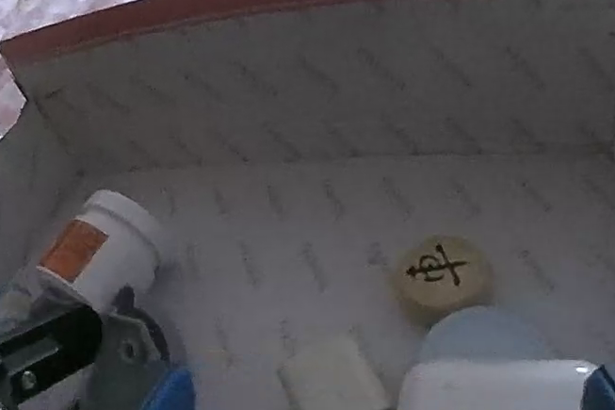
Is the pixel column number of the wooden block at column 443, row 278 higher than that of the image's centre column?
yes
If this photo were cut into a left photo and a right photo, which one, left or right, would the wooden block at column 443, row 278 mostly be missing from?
left
